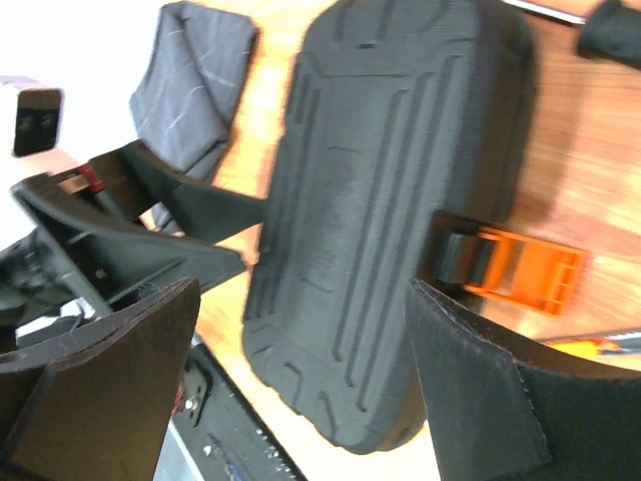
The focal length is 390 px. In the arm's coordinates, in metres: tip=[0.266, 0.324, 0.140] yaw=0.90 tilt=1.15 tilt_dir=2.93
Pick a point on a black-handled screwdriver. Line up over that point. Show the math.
Black-handled screwdriver: at (611, 30)
Where the gripper would land: (388, 285)
Offset right in the image ≈ 0.088 m
Offset up in the image ≈ 0.112 m
Image right, in the arm's axes = (cos(yaw), sin(yaw)) = (cos(0.90), sin(0.90)) = (0.622, 0.783)
Image up, in the arm's axes = (-sin(yaw), cos(yaw)) = (-0.783, 0.622)
Move = offset right × image right + offset up × image up = 0.088 × (0.622, 0.783) + 0.112 × (-0.783, 0.622) = (-0.033, 0.139) m
Goal = tip + move = (0.266, 0.324) + (-0.033, 0.139) = (0.233, 0.463) m
Distance to move = √((-0.033)² + 0.139²) = 0.143 m
Lined up to begin with (within 0.02 m)? 0.143 ≥ 0.02, so no
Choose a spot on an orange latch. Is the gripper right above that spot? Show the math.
Orange latch: at (542, 283)
Where the gripper would land: (388, 285)
Offset right in the image ≈ 0.053 m
Offset up in the image ≈ 0.001 m
Image right, in the arm's axes = (cos(yaw), sin(yaw)) = (cos(0.90), sin(0.90)) = (0.622, 0.783)
Image up, in the arm's axes = (-sin(yaw), cos(yaw)) = (-0.783, 0.622)
Move = offset right × image right + offset up × image up = 0.053 × (0.622, 0.783) + 0.001 × (-0.783, 0.622) = (0.032, 0.042) m
Goal = tip + move = (0.266, 0.324) + (0.032, 0.042) = (0.298, 0.366) m
Distance to move = √(0.032² + 0.042²) = 0.053 m
Lined up (within 0.02 m)? 0.053 ≥ 0.02, so no
